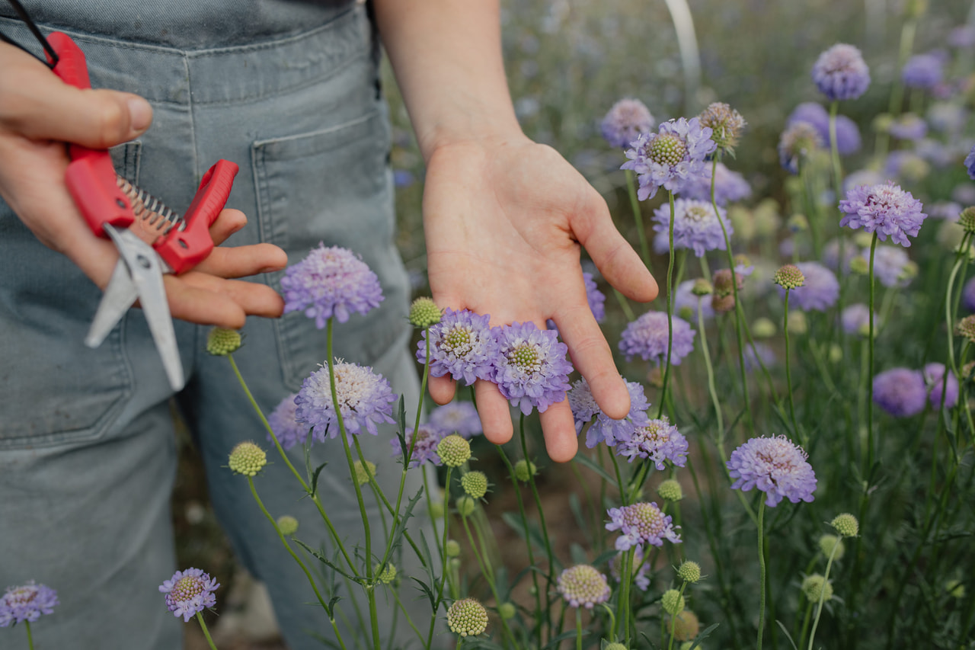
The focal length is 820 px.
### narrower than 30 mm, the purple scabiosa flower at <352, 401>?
nope

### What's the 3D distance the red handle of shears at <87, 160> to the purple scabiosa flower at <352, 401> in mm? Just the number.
180

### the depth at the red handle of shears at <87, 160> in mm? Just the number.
402

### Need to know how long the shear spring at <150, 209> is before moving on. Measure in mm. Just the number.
46

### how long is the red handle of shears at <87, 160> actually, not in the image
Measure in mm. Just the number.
104

